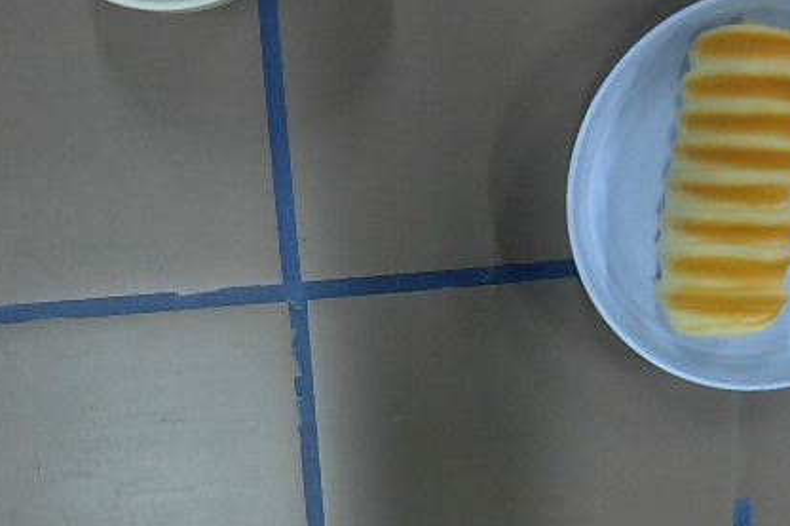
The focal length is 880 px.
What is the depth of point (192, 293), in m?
0.477
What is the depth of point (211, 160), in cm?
46.5
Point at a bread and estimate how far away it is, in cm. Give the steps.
Pixel: (737, 179)
Endpoints: (712, 336), (766, 25)
Apparent span = √((766 − 712)² + (336 − 25)²) = 316 px
Actual span ≈ 15.0 cm
Distance = focal length × actual span / apparent span = 880 × 15.0 / 316 = 41.8 cm
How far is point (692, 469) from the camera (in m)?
0.493
